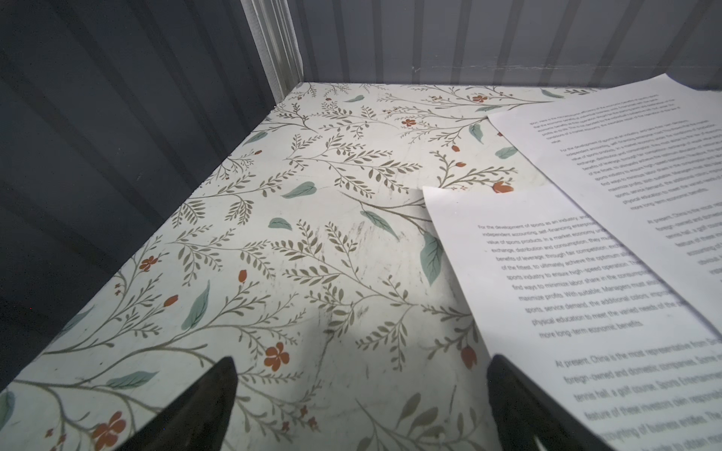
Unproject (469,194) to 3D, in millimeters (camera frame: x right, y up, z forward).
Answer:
(89, 24, 208)

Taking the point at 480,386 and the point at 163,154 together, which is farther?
the point at 163,154

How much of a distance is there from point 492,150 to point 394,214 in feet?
0.388

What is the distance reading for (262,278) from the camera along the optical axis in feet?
0.592

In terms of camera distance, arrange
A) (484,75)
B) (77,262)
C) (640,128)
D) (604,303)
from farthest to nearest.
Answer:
(484,75) → (640,128) → (77,262) → (604,303)

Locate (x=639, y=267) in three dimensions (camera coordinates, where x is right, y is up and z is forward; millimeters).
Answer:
(171, -24, 155)

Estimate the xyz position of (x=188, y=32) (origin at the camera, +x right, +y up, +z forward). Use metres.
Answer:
(-0.187, 0.197, 0.274)

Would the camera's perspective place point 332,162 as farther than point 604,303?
Yes

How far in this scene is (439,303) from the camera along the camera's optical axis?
0.155m

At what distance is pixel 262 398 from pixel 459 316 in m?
0.117

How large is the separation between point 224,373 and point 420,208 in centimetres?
16.4

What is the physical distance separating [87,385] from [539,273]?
0.924 feet

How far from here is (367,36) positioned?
14.32 inches

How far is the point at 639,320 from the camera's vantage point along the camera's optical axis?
0.137 m

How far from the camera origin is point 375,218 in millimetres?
204

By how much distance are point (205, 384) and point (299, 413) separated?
0.227ft

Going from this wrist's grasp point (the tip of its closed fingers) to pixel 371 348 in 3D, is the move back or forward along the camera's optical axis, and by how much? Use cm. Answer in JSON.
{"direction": "forward", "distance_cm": 4.9}

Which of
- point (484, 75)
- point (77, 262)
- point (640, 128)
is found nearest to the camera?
point (77, 262)

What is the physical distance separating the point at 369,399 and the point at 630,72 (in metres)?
0.445

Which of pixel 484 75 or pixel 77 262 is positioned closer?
pixel 77 262

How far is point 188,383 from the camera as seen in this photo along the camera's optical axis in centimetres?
14.3

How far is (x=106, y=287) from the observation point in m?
0.192

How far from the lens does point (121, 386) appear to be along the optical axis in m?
0.146

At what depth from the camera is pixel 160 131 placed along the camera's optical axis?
0.261m

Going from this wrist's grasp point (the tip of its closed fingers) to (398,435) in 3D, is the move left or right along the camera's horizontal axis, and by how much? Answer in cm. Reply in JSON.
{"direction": "right", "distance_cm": 1.8}

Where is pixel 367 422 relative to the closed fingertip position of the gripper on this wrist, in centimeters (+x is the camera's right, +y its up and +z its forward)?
(0.4, -3.9, 2.9)

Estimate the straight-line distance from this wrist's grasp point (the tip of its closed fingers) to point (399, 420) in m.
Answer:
0.050
